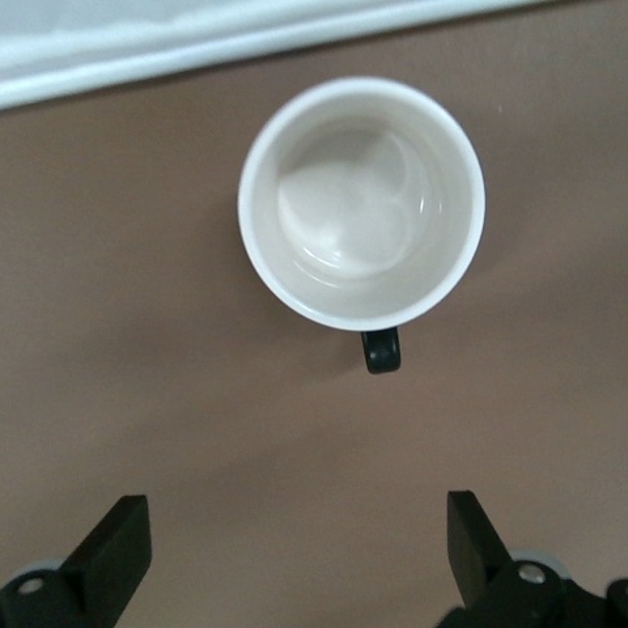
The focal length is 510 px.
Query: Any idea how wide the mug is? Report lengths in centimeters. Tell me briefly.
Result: 9.2 cm or so.
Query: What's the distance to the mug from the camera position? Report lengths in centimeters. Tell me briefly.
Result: About 26.4 cm from the camera.
